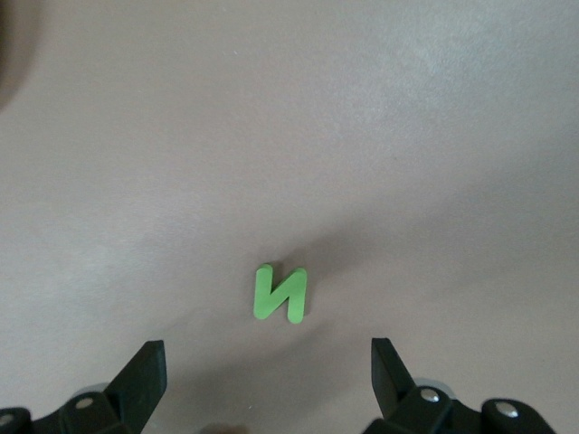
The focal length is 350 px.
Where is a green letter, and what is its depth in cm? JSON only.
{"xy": [292, 288], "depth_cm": 20.5}
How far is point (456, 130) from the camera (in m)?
0.192
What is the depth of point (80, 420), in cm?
9.5
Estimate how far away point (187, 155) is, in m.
0.207
